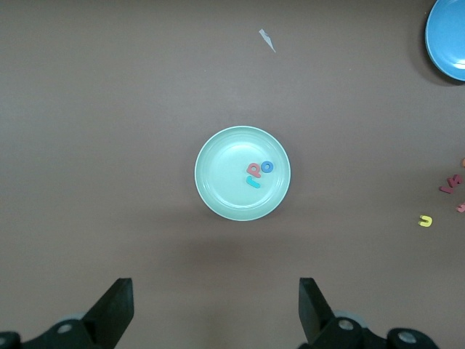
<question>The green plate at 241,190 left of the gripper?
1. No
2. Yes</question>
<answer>1</answer>
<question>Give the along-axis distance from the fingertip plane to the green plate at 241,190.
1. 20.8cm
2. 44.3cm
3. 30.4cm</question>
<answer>2</answer>
